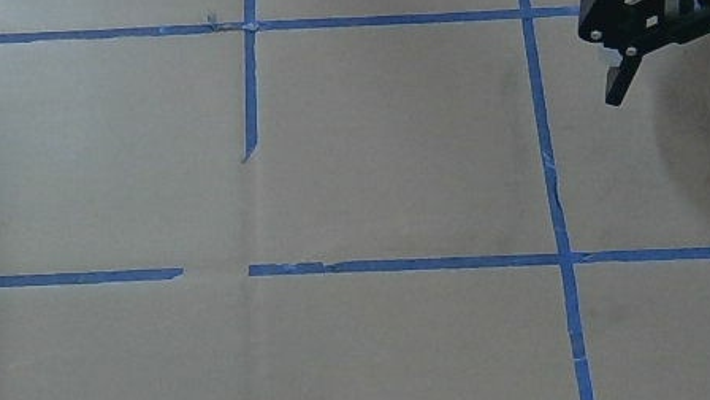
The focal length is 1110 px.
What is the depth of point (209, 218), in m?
0.909
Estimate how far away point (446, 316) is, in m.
0.862
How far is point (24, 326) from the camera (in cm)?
87.2
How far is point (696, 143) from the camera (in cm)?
90.7
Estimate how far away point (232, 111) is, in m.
0.944
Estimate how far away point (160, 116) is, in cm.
94.9
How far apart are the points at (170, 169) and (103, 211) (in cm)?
6.7
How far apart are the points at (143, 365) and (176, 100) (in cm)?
24.3
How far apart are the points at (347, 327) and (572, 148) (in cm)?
24.5
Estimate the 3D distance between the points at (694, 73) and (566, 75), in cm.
10.9
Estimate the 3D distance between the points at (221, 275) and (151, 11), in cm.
27.1
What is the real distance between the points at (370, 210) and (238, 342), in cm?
15.4
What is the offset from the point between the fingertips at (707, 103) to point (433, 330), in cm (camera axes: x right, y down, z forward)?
-8.1, 12.5, 30.4
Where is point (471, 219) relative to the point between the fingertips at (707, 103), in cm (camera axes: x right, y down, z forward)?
-4.3, 3.7, 34.3
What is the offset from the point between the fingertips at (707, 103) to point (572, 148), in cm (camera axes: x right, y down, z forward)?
4.4, -2.3, 35.9
